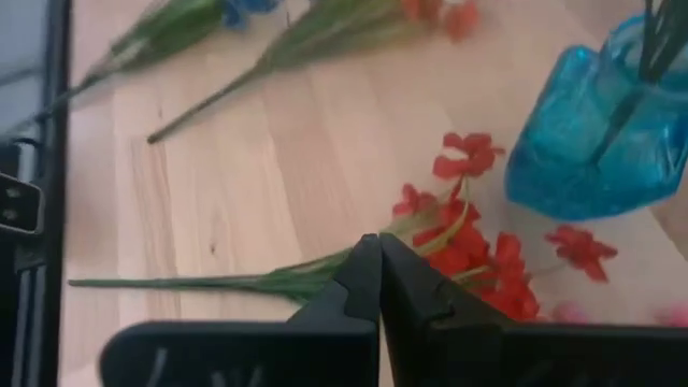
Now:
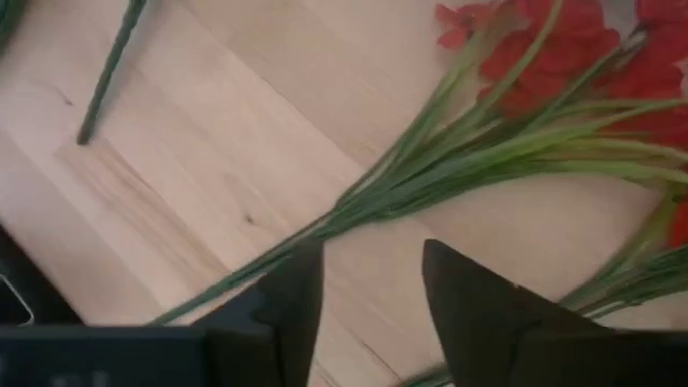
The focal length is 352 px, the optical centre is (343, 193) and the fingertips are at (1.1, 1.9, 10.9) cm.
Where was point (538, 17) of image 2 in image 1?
[450, 221]
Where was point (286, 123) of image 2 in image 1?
[275, 202]
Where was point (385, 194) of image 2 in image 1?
[304, 283]
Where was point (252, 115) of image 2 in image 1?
[258, 186]
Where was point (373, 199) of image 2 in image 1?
[294, 282]
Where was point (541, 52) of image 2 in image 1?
[446, 247]
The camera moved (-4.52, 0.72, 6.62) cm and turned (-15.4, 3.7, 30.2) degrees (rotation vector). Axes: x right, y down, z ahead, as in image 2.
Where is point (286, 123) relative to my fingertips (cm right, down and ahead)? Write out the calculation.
Match in image 1: (275, 202)
Lens distortion: small
Without the rotation = (275, 202) rotated by (15.4, -3.7, -30.2) degrees = (240, 150)
Disparity in x = 240 - 286 = -46 px
Pixels from centre = 240 - 343 = -103 px
Depth = (focal length × move right - pixels from centre × move ahead) / disparity = (352 × (-4.52) - (-103) × 6.62) / (-46) = (-1591.04 - (-681.86)) / (-46) = -909.18 / (-46) = 19.8 cm
Right of the camera = (x - centre x) × depth / focal length = (286 - 343) × 19.8 / 352 = -3.2 cm
Down from the camera = (y - centre y) × depth / focal length = (123 - 193) × 19.8 / 352 = -3.9 cm
Offset = (right, down, depth) - fingertips = (-3.2, -3.9, 19.8) - (1.1, 1.9, 10.9) = (-4.3, -5.8, 8.9) cm
If I closed now, would that point be between the fingertips? no
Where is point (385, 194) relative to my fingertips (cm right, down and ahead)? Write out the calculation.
Match in image 1: (304, 283)
Lens distortion: small
Without the rotation = (304, 283) rotated by (15.4, -3.7, -30.2) degrees = (309, 204)
Disparity in x = 309 - 385 = -76 px
Pixels from centre = 309 - 343 = -34 px
Depth = (focal length × move right - pixels from centre × move ahead) / disparity = (352 × (-4.52) - (-34) × 6.62) / (-76) = (-1591.04 - (-225.08)) / (-76) = -1365.96 / (-76) = 18.0 cm
Right of the camera = (x - centre x) × depth / focal length = (385 - 343) × 18.0 / 352 = 2.1 cm
Down from the camera = (y - centre y) × depth / focal length = (194 - 193) × 18.0 / 352 = 0.1 cm
Offset = (right, down, depth) - fingertips = (2.1, 0.1, 18.0) - (1.1, 1.9, 10.9) = (1.0, -1.8, 7.1) cm
If I closed now, would that point be between the fingertips? no
